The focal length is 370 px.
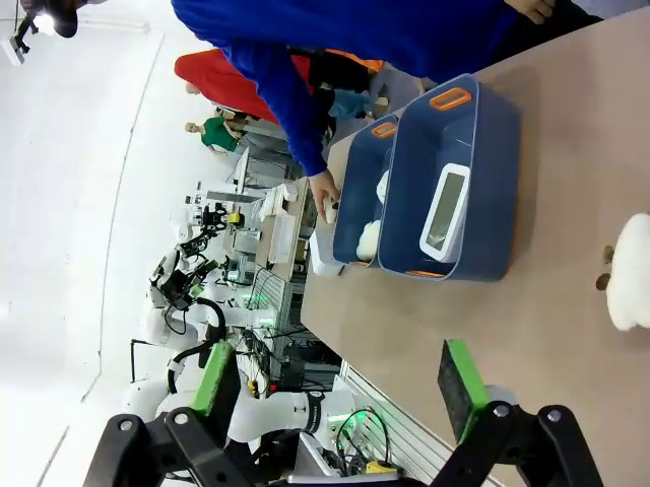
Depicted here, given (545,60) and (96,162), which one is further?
(96,162)

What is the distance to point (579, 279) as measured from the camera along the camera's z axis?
0.338 m

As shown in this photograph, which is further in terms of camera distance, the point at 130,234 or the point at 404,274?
the point at 130,234

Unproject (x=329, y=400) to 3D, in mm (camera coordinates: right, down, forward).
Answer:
(8, 442, 1017)

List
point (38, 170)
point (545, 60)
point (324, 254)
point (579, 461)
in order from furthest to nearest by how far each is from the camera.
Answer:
point (38, 170) > point (324, 254) > point (545, 60) > point (579, 461)

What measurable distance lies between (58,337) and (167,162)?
7.001 feet

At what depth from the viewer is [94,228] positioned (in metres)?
3.116

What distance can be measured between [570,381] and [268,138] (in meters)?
3.996

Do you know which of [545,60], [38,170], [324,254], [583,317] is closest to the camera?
[583,317]

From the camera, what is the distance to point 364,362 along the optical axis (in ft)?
2.487

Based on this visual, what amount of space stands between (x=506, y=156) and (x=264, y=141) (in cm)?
380.4

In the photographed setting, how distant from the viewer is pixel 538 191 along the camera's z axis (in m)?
0.410

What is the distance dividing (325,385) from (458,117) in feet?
7.154

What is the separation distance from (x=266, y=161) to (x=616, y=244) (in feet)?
13.635

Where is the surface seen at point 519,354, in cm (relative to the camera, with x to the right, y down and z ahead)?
(23.6, 13.0, 39.8)

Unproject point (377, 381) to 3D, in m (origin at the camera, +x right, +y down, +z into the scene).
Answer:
(0.100, 0.264, 0.695)

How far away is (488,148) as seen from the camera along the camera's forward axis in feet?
1.347

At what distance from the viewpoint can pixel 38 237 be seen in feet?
9.436

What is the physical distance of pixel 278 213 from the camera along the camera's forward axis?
7.033ft

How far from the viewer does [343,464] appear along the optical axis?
923 mm

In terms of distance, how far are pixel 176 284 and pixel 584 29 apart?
3.420ft

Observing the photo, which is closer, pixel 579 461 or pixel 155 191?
pixel 579 461

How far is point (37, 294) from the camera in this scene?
2893mm
